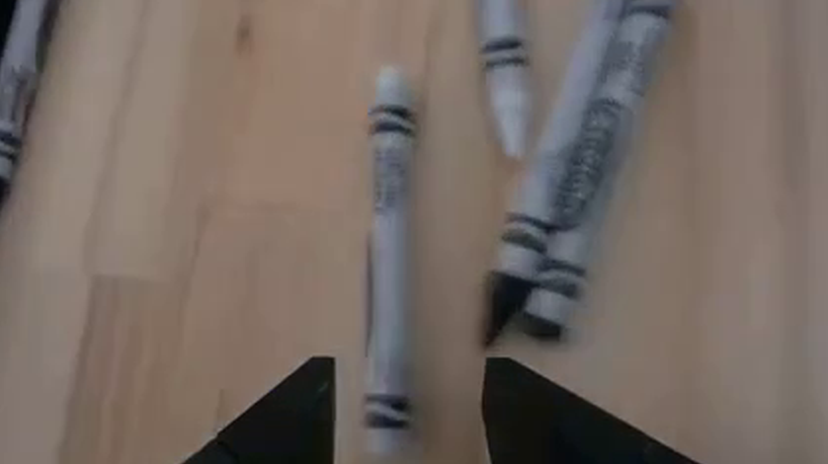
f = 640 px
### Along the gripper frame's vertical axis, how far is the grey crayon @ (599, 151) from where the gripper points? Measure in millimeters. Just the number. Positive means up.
36

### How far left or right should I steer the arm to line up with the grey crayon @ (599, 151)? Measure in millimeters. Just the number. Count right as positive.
36

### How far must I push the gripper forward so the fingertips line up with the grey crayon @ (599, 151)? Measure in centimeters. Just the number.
2.9

